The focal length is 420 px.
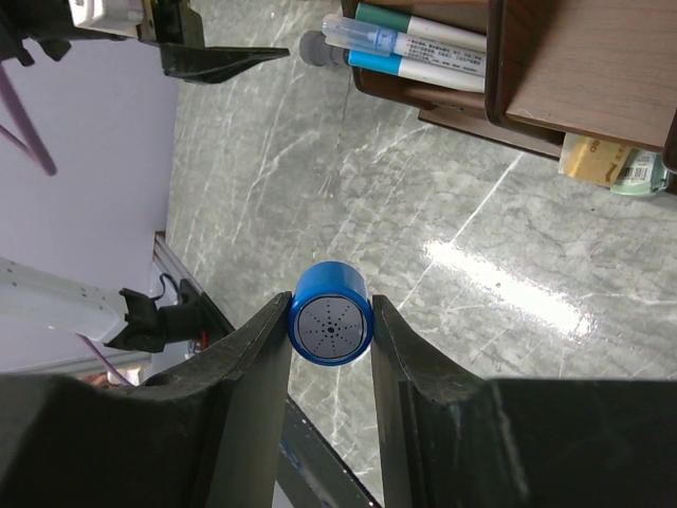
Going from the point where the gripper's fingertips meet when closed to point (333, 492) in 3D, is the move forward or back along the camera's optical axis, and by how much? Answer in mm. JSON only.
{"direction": "back", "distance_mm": 71}

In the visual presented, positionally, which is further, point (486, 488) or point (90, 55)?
point (90, 55)

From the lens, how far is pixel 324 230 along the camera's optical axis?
0.444 metres

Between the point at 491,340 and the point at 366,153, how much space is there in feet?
0.653

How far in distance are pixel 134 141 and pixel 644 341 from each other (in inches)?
33.77

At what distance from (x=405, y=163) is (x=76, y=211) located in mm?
722

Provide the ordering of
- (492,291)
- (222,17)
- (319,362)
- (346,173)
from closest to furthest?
(319,362) → (492,291) → (346,173) → (222,17)

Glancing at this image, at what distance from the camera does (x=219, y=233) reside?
65.3cm

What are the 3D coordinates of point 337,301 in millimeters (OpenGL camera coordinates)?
(-3, -15, -126)

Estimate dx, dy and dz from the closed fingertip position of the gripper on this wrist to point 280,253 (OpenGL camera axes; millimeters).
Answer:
(-76, 16, -365)

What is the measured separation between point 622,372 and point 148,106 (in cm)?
84.9

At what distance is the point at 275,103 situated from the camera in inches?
20.08

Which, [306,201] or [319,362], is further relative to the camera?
[306,201]

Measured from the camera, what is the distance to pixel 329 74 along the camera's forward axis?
1.403ft

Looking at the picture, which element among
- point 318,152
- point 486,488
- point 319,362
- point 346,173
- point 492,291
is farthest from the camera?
point 318,152

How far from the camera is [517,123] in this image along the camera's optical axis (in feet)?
0.652

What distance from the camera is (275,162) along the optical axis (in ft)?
1.690

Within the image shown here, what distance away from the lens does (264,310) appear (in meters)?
0.128

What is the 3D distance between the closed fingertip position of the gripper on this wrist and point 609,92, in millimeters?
134

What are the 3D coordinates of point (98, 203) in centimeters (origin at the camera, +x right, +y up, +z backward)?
(-48.8, 9.5, -81.3)

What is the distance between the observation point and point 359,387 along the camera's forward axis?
34 millimetres

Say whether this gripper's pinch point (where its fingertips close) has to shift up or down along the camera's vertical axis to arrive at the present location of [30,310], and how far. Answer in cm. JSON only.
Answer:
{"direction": "down", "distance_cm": 5.4}

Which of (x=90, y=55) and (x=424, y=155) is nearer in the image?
(x=424, y=155)

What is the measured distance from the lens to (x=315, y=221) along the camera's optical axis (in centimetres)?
45.6

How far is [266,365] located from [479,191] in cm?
25.4

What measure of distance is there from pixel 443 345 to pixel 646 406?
1.009 ft

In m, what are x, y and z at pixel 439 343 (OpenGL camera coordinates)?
(0.075, -0.074, -0.334)
